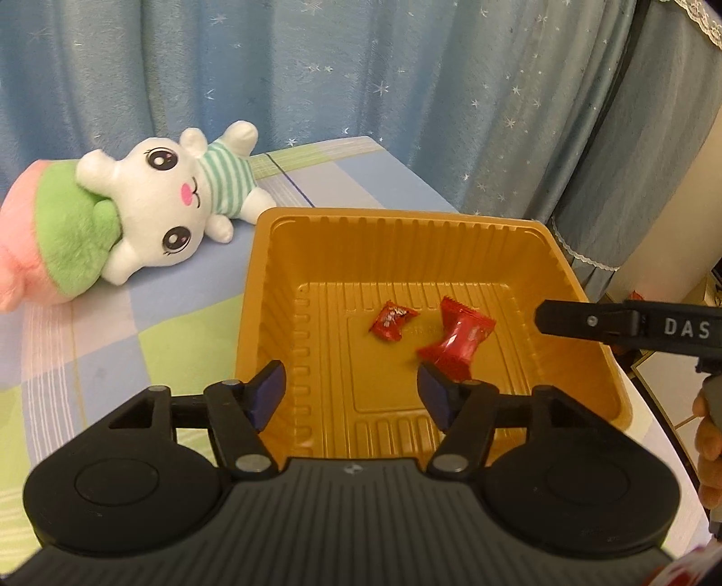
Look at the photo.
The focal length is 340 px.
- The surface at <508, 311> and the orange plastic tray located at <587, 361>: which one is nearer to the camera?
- The orange plastic tray located at <587, 361>, by the look of it.
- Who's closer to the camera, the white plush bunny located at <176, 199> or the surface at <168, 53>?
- The white plush bunny located at <176, 199> is closest.
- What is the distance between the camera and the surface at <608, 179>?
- Depth: 0.816 m.
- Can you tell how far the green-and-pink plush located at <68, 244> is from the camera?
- 0.202 m or so.
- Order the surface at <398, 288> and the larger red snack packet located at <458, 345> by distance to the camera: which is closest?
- The larger red snack packet located at <458, 345>, I think.
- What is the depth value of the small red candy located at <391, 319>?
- Approximately 0.267 m.
